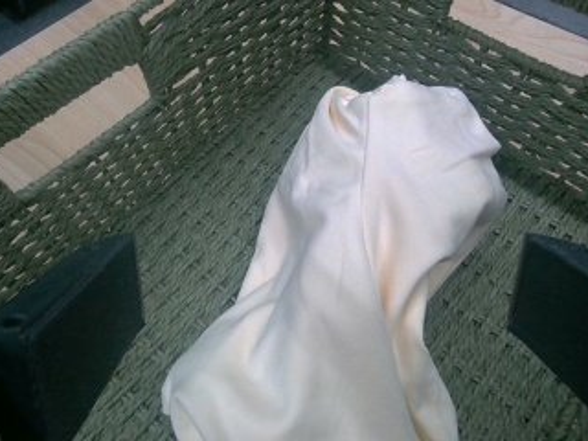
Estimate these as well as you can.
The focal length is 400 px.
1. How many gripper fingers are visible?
Two gripper fingers are visible.
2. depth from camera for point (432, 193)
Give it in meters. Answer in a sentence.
It's about 0.163 m away.
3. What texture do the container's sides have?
Woven
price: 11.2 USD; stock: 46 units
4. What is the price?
11.2 USD
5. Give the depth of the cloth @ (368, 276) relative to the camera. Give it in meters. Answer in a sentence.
It's roughly 0.147 m from the lens.
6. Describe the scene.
A crumpled, pale cream cloth with a silky sheen lies in a green woven basket. The basket has cut-out handle openings, and a light wood-look surface shows beyond it. Two dark gripper fingers reach in from the left and right edges.
